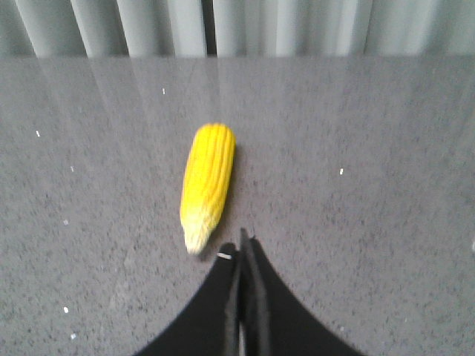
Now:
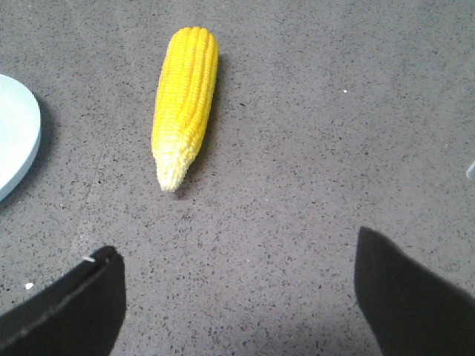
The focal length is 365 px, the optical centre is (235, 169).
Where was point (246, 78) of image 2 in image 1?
[257, 162]
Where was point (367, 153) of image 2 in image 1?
[362, 222]
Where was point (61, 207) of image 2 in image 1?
[102, 269]
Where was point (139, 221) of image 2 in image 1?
[167, 280]
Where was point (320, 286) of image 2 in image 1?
hidden
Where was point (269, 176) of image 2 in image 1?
[279, 242]
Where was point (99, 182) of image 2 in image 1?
[134, 248]
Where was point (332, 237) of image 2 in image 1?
[336, 293]
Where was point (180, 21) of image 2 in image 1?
[203, 118]
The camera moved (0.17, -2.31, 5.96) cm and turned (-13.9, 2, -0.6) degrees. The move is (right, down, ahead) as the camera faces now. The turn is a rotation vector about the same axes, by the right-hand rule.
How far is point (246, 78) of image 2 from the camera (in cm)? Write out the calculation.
Same point in image 1: (257, 162)
Lens distortion: small
With the camera's turn undone = (257, 162) rotated by (13.9, -2, 0.6) degrees = (245, 71)
Parallax in y = 71 - 78 = -7 px, too small to triangulate
Estimated depth ≈ 38.6 cm
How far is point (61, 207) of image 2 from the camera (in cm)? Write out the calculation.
Same point in image 1: (102, 269)
Lens distortion: small
With the camera's turn undone = (102, 269) rotated by (13.9, -2, 0.6) degrees = (92, 177)
Parallax in x = 92 - 61 = 31 px
Pixels from centre = 92 - 235 = -143 px
Depth = (focal length × move right - pixels from centre × move ahead) / parallax = (365 × 0.17 - (-143) × 5.96) / 31 = (62.05 - (-852.28)) / 31 = 914.33 / 31 = 29.5 cm
